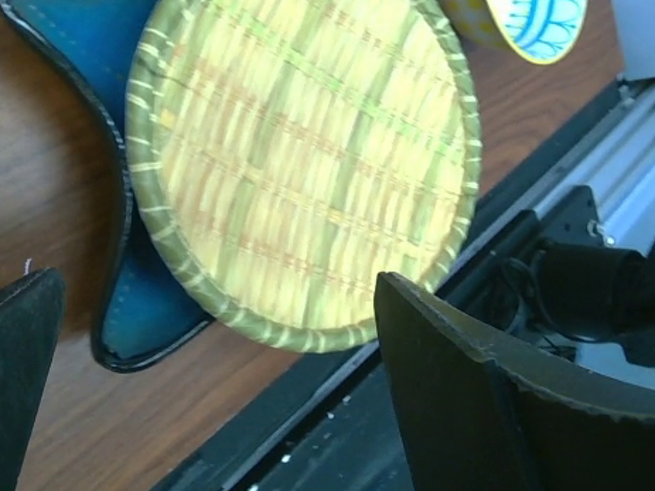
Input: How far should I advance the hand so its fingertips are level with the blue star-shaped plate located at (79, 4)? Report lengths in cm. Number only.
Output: 8.8
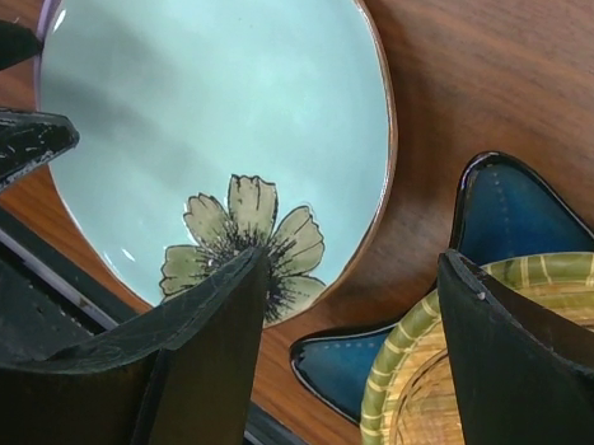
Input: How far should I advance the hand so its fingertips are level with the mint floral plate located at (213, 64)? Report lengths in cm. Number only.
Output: 12.2
